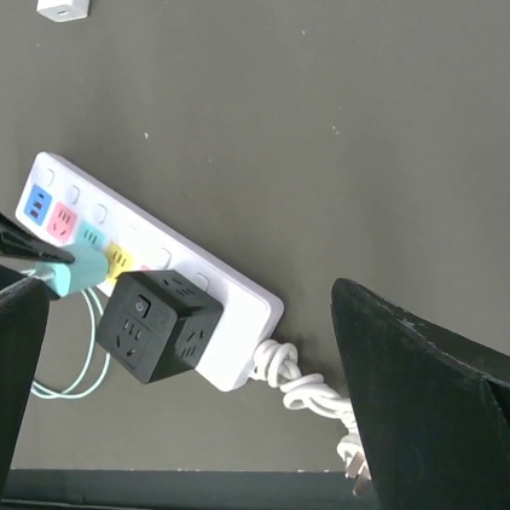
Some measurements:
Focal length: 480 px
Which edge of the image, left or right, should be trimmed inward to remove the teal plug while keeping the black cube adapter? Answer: left
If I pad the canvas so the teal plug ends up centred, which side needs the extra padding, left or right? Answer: left
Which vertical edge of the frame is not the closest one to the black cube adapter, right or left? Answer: right
